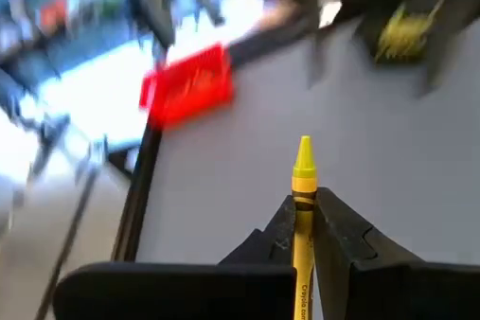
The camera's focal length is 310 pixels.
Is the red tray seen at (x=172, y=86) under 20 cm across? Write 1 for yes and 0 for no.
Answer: 1
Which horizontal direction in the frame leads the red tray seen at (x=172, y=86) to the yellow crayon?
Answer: Right.
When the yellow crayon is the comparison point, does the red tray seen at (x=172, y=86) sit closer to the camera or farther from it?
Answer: Farther.
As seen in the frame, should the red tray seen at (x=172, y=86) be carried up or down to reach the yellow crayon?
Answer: Down.
